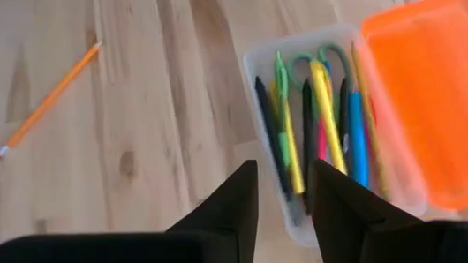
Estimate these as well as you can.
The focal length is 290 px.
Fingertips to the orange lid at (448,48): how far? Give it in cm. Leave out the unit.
31.4
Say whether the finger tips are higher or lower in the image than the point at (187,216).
higher
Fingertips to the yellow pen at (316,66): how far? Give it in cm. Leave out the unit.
21.9
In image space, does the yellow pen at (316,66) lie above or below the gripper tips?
above
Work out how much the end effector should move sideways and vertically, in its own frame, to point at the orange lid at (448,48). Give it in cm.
right 20.9, then up 2.0
